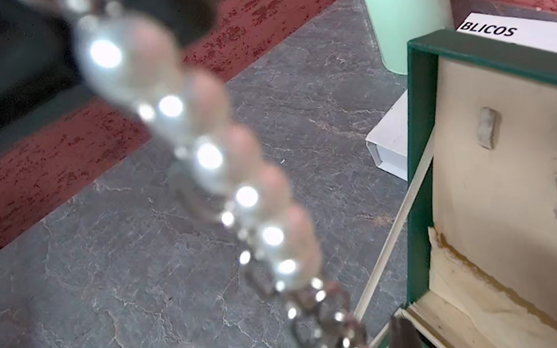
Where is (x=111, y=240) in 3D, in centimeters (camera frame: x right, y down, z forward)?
(-18.6, 6.8, 53.6)

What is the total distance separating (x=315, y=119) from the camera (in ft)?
1.663

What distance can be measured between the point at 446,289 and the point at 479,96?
118mm

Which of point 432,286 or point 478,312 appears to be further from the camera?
point 432,286

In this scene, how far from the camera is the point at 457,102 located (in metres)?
0.175

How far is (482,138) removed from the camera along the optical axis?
169 millimetres

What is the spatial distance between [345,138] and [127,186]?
30.8cm

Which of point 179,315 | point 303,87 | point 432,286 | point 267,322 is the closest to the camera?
point 432,286

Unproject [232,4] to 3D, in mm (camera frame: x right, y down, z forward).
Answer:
(-73, -273, 680)

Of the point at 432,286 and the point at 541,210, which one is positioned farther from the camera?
the point at 432,286

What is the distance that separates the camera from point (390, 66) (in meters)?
0.489

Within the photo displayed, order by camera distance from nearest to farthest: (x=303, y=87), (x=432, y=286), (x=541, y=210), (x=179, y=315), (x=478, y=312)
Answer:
(x=541, y=210), (x=478, y=312), (x=432, y=286), (x=179, y=315), (x=303, y=87)

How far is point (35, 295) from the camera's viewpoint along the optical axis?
53.3 cm

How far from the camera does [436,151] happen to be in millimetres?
198

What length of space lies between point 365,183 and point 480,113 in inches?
9.54

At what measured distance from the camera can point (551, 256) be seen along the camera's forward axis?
0.163 m

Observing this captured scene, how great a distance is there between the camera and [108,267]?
0.506 m

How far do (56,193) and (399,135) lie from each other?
1.792ft

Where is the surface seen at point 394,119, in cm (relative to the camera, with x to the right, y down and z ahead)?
(11.8, -5.2, 38.1)

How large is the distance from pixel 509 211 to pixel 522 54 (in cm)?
7.3

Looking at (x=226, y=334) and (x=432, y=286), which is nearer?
(x=432, y=286)

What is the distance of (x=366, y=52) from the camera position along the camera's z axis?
54.8cm

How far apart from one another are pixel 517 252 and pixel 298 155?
0.320 meters
